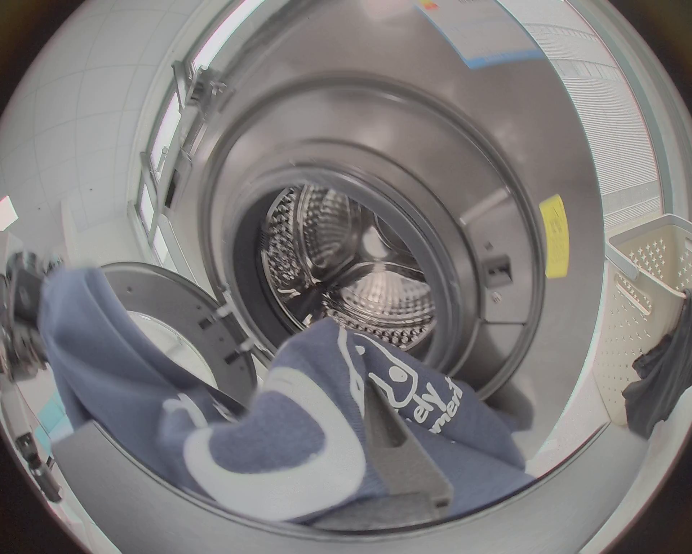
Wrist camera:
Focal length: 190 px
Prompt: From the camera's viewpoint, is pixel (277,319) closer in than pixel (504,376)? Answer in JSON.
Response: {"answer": false}

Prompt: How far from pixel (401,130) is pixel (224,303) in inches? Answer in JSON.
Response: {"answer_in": 14.8}

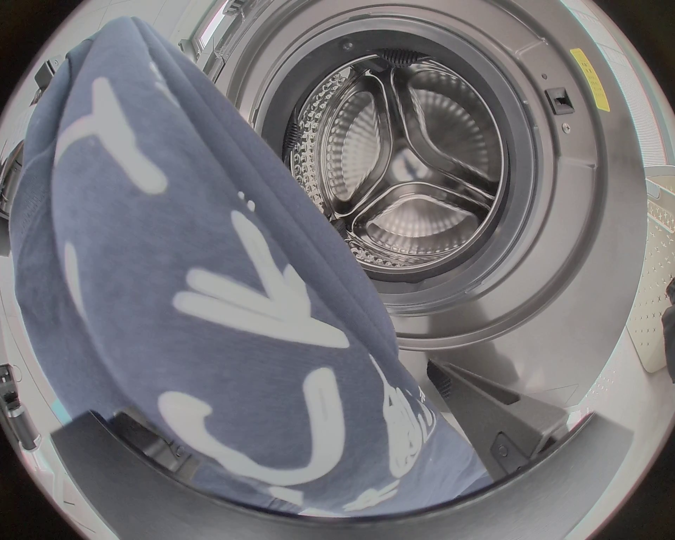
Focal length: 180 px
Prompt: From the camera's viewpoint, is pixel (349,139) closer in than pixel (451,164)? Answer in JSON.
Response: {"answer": false}

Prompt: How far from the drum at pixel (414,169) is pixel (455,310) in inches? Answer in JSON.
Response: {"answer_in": 12.9}

